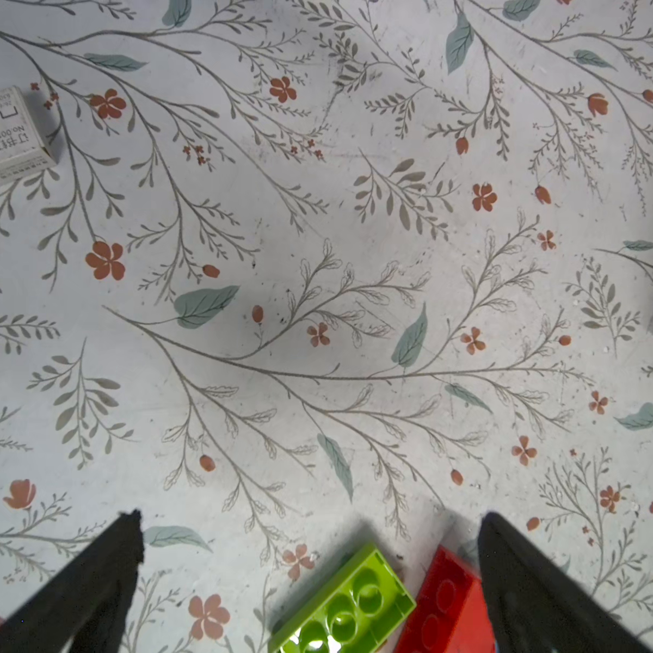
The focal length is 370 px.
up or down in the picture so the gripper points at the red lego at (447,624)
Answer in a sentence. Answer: It's down.
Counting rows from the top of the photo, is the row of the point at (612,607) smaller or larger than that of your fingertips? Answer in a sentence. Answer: The row number is larger for the point at (612,607).
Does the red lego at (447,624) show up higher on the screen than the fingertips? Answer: No.
